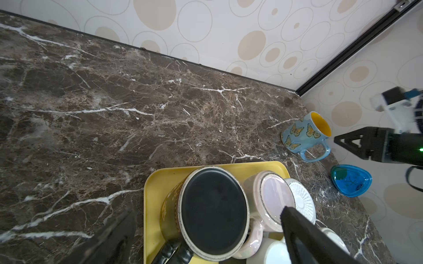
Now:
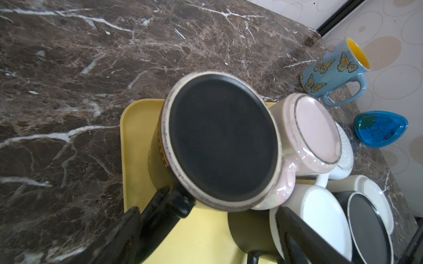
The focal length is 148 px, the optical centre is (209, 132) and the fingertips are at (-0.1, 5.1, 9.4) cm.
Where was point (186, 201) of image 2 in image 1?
[188, 254]
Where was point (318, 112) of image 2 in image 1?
[277, 186]
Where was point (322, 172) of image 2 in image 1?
[279, 231]
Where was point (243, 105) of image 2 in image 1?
[226, 187]
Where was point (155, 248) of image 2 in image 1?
out of view
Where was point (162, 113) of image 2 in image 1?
[178, 199]
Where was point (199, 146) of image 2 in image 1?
[197, 218]
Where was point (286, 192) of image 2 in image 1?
[256, 246]
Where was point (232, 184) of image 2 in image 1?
[215, 243]
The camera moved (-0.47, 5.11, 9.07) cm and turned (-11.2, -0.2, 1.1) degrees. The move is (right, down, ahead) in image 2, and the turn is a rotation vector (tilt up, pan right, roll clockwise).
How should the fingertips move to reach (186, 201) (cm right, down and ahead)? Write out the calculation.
In image 1: (188, 254)
Lens distortion: small, but non-square pixels can throw off triangulation
Depth ~ 9.3 cm
Right of the camera ~ -1.4 cm
Down from the camera ~ 4.1 cm
Offset = (right, down, depth) - fingertips = (-1.4, 4.1, 9.3) - (-0.1, 5.1, 9.4) = (-1.3, -1.0, -0.1) cm
Would closing now pinch that exact spot? yes
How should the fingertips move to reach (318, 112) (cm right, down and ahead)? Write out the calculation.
In image 1: (277, 186)
Lens distortion: small
With the camera's turn undone = (277, 186) rotated by (11.2, 0.2, -1.1) degrees = (275, 154)
Disparity in x = 275 - 318 = -43 px
Pixels from centre = 275 - 209 = 66 px
Depth = (focal length * move right - pixels from centre * move ahead) / disparity = (148 * (-0.47) - 66 * 9.07) / (-43) = (-69.56 - 598.62) / (-43) = -668.18 / (-43) = 15.5 cm
Right of the camera = (x - centre x) * depth / focal length = (318 - 209) * 15.5 / 148 = 11.4 cm
Down from the camera = (y - centre y) * depth / focal length = (112 - 132) * 15.5 / 148 = -2.1 cm
Offset = (right, down, depth) - fingertips = (11.4, -2.1, 15.5) - (-0.1, 5.1, 9.4) = (11.5, -7.2, 6.1) cm
Would closing now pinch that exact spot? no
